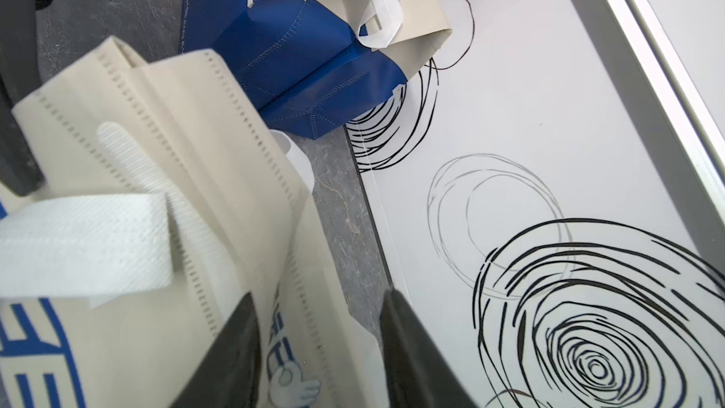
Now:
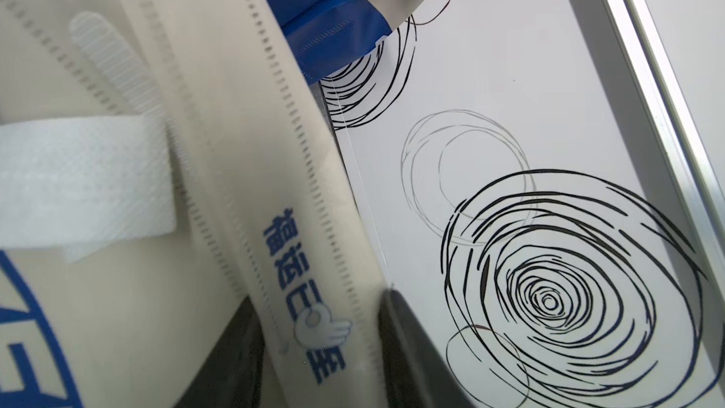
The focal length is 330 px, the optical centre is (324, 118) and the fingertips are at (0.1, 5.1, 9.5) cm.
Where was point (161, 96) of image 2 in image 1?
[162, 179]
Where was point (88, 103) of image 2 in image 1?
[111, 182]
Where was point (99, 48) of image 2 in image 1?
[117, 146]
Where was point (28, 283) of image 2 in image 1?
[61, 323]
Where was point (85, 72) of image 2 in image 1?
[109, 161]
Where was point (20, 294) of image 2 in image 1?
[55, 331]
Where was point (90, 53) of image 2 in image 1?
[112, 149]
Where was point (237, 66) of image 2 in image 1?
[219, 152]
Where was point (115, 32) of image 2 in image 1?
[128, 135]
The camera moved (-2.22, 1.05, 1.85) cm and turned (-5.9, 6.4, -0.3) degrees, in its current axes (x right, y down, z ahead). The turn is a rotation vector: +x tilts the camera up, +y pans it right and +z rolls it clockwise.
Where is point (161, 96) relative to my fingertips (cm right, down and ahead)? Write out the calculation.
Match in image 1: (162, 179)
Lens distortion: small, but non-square pixels can throw off triangulation
Depth by eye ≈ 7.8 cm
Right of the camera = (x − centre x) × depth / focal length = (161 − 324) × 7.8 / 330 = -3.9 cm
Down from the camera = (y − centre y) × depth / focal length = (96 − 118) × 7.8 / 330 = -0.5 cm
From the fingertips = (right, down, depth) − fingertips = (-3.9, -0.5, 7.8) − (0.1, 5.1, 9.5) = (-4.0, -5.6, -1.7) cm
Would the fingertips close on that exact spot? no
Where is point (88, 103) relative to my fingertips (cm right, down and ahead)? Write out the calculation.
Match in image 1: (111, 182)
Lens distortion: small, but non-square pixels can throw off triangulation
Depth by eye ≈ 8.0 cm
Right of the camera = (x − centre x) × depth / focal length = (88 − 324) × 8.0 / 330 = -5.7 cm
Down from the camera = (y − centre y) × depth / focal length = (103 − 118) × 8.0 / 330 = -0.4 cm
From the fingertips = (right, down, depth) − fingertips = (-5.7, -0.4, 8.0) − (0.1, 5.1, 9.5) = (-5.8, -5.5, -1.5) cm
Would the fingertips close on that exact spot? no
